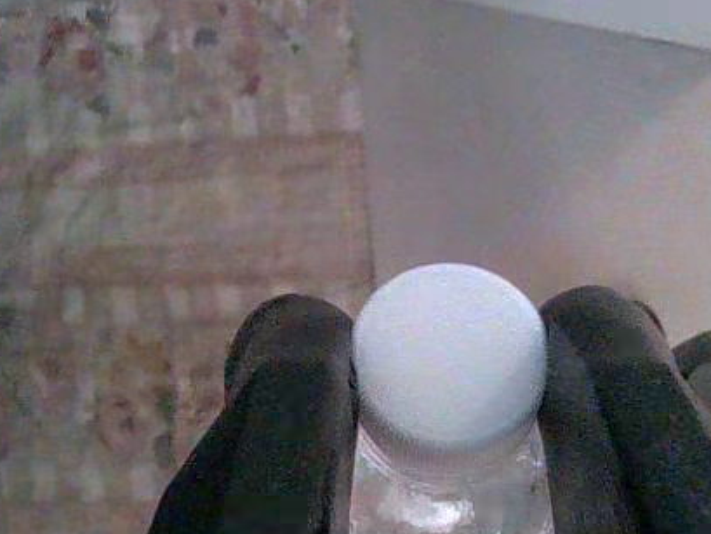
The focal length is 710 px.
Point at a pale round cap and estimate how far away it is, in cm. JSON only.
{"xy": [451, 359], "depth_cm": 9.1}
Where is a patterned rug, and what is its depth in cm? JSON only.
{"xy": [164, 265], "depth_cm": 66.4}
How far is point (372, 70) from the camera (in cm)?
61.3
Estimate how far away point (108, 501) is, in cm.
70.9
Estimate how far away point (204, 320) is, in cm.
66.8
